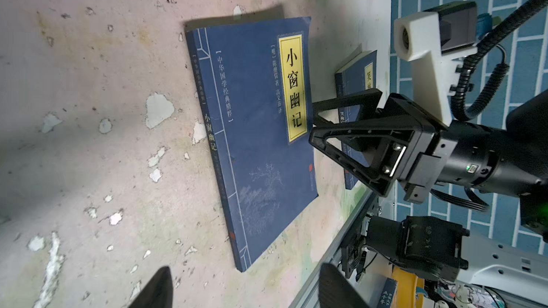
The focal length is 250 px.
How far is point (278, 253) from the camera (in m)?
0.268
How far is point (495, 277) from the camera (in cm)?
32.9
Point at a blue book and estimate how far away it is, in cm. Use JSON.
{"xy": [248, 60], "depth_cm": 18.8}
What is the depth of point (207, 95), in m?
0.168
